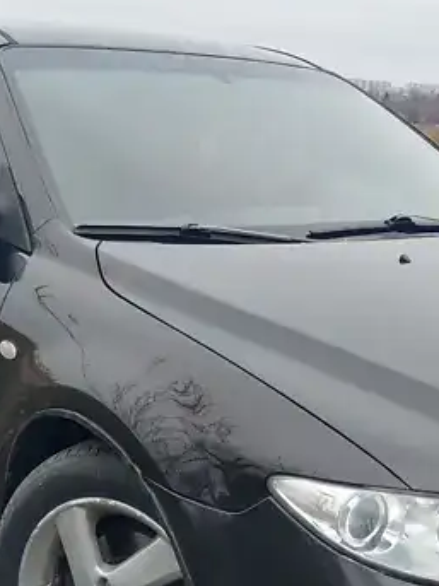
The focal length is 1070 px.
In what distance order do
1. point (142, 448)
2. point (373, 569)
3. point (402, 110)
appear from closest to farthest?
1. point (373, 569)
2. point (142, 448)
3. point (402, 110)

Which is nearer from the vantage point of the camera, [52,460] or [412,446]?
[412,446]

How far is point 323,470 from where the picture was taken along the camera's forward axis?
67.4 inches

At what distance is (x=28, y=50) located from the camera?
3069 mm

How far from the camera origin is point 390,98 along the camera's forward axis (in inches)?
157

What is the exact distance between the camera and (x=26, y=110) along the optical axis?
280 centimetres

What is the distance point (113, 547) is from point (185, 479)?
17.4 inches

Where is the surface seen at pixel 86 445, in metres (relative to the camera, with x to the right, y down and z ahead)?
(-0.28, 0.32, 2.24)

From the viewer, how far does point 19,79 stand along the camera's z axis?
2.91 m

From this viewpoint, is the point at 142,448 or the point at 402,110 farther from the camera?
the point at 402,110

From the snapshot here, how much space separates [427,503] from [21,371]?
3.50 feet

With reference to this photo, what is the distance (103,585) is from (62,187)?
968 millimetres

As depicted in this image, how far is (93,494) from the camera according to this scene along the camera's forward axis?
215 cm

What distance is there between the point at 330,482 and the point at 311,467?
0.14ft

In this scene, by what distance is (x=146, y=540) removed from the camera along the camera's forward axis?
2167 millimetres

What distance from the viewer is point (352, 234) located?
9.05ft

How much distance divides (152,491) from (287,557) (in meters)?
0.35

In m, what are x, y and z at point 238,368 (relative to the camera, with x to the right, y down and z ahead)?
(0.03, 0.14, 1.93)

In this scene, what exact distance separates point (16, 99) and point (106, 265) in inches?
28.7

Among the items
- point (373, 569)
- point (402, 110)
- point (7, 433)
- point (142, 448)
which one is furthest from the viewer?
point (402, 110)

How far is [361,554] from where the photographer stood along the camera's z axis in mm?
1646

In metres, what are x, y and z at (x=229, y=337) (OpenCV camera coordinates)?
(0.02, 0.08, 2.02)

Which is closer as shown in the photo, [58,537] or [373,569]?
[373,569]
